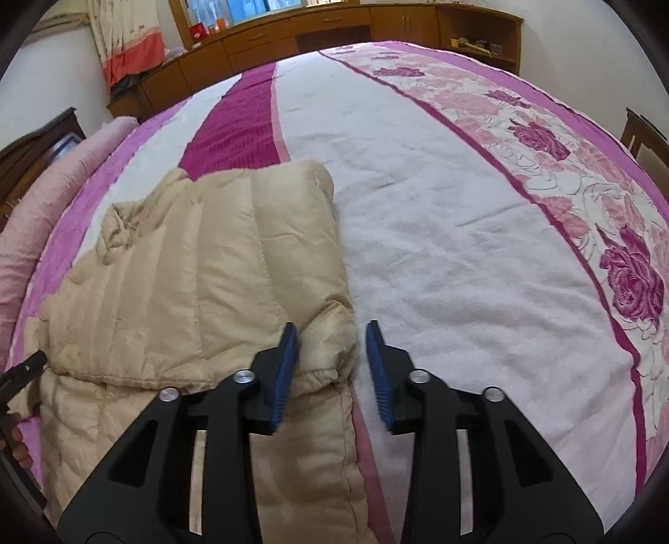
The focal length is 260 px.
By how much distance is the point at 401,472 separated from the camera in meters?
0.10

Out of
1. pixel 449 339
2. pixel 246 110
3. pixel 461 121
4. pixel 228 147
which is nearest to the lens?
pixel 449 339

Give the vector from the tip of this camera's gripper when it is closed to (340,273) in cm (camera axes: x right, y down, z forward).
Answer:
(0.4, -3.3, 0.8)

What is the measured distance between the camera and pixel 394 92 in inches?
13.67

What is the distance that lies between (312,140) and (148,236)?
21.4 centimetres

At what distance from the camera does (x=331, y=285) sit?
130 mm

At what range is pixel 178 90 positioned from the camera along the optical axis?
4.525 feet

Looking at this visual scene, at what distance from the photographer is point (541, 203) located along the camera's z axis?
0.17 metres

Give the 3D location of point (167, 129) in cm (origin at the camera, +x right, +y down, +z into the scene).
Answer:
(-51.6, -43.2, 59.7)

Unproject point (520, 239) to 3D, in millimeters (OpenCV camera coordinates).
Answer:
(144, -20, 154)

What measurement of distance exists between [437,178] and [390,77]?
1.226 ft

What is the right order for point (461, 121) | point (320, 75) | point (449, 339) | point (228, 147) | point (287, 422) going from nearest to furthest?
point (287, 422)
point (449, 339)
point (461, 121)
point (228, 147)
point (320, 75)

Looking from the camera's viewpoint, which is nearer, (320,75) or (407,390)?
(407,390)

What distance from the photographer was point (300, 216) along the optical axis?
5.89 inches

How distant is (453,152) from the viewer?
22.4 cm

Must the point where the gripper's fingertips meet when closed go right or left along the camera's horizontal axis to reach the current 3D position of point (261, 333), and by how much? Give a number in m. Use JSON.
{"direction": "left", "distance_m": 0.036}

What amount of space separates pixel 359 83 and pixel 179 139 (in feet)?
1.36

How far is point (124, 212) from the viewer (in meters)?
0.27

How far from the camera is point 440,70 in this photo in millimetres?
428

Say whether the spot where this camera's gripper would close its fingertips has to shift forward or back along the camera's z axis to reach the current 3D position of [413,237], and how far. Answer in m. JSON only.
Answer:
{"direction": "forward", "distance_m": 0.044}

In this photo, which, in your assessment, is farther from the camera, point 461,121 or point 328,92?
point 328,92

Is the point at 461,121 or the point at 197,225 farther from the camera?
the point at 461,121

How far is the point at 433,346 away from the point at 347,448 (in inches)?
2.83

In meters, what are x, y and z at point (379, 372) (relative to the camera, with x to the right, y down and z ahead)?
(0.018, 0.040, 0.088)

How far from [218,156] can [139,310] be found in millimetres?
274

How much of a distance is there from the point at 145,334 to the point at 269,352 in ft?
0.36

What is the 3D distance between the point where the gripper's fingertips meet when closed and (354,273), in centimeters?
5.4
